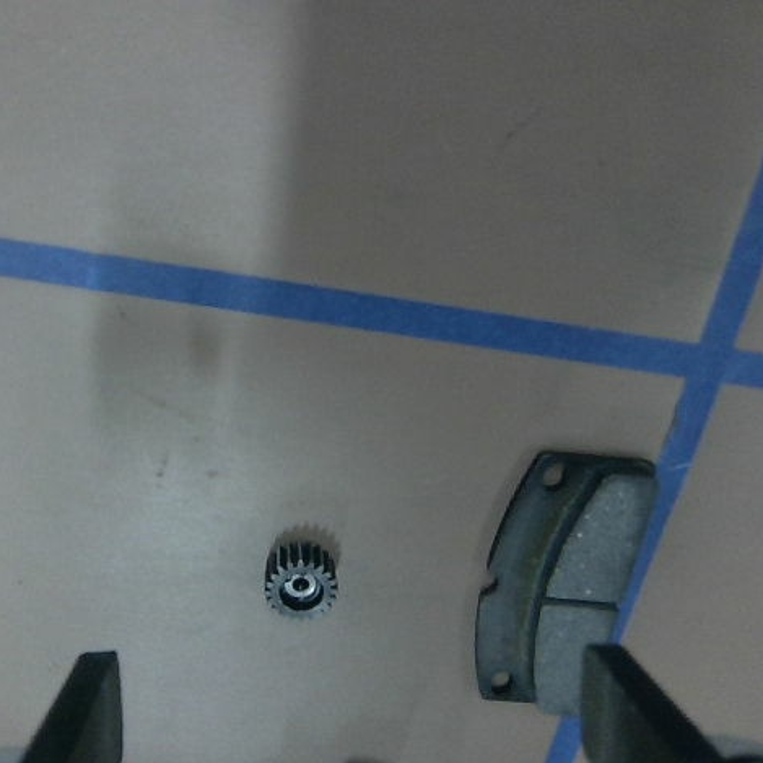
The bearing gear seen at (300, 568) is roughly 2.1 cm across.
